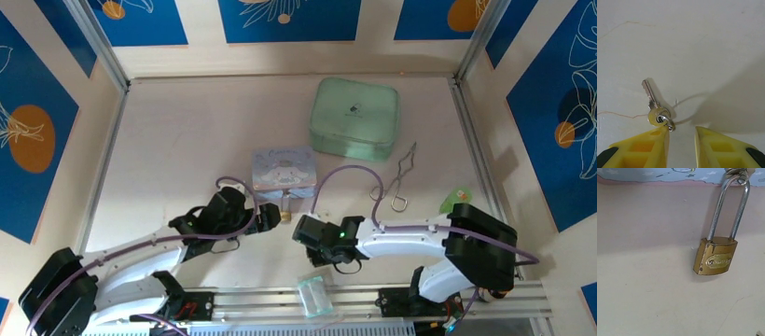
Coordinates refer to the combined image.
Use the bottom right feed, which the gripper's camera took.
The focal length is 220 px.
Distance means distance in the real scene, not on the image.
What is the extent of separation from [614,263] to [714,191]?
9.8 cm

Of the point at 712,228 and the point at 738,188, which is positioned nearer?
the point at 712,228

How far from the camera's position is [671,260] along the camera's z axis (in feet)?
0.528

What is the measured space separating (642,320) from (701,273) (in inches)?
2.01

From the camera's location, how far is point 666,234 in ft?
0.522

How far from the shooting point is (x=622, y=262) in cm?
14.3

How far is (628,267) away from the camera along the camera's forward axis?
14.5 cm

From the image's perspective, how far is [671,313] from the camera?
16.0 cm

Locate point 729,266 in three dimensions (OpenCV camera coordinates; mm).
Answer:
(42, 12, 190)

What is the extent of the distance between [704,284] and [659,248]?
47 mm

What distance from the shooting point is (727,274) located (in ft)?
0.618

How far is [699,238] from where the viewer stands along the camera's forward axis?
0.571 ft

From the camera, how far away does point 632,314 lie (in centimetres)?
14.6

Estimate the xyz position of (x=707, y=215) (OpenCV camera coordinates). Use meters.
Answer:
(0.022, -0.030, 0.178)

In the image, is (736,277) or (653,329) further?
(736,277)

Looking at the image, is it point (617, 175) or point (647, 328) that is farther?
point (647, 328)

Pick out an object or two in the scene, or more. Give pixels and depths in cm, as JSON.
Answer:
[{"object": "padlock", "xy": [715, 261], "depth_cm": 16.1}]

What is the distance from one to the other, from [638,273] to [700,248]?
0.151 ft
